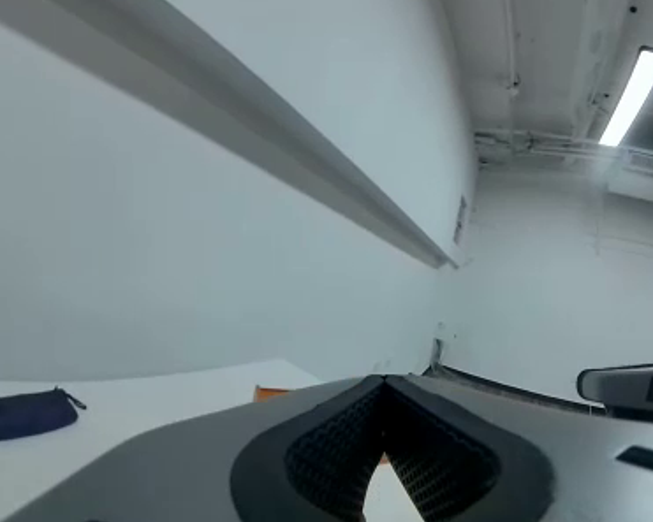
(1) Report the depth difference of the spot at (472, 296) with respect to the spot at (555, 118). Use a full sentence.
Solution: Along the optical axis, the spot at (472, 296) is offset behind the spot at (555, 118) by 1.07 m.
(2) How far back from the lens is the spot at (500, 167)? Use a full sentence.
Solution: The z-distance from the camera to the spot at (500, 167) is 3.12 m.
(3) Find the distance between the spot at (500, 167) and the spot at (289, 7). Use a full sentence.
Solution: The real-world distance between the spot at (500, 167) and the spot at (289, 7) is approximately 3.68 m.
